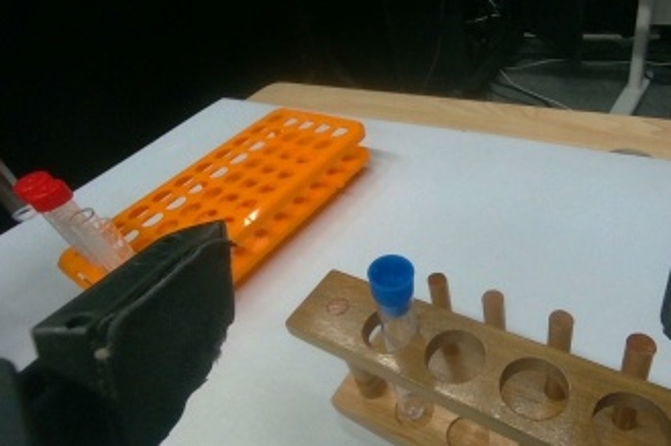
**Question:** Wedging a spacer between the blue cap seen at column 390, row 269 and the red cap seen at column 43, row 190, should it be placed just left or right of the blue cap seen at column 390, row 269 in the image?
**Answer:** Left.

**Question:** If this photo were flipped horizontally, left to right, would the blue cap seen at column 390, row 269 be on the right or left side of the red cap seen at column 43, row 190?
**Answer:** Left.

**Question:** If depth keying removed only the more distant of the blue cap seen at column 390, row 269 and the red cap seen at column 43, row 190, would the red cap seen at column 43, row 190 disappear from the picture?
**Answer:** Yes.

